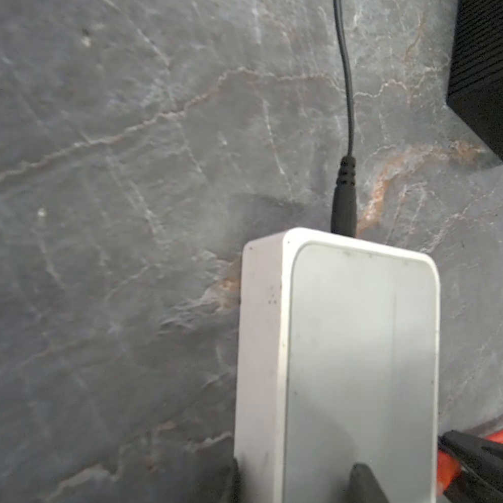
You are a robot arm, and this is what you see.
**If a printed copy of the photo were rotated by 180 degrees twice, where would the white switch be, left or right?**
Right

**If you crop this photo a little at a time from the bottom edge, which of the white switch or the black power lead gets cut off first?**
The white switch

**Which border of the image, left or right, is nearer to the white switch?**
Right

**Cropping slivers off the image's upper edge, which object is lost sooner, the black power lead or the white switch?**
The black power lead

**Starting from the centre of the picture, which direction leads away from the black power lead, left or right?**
Left

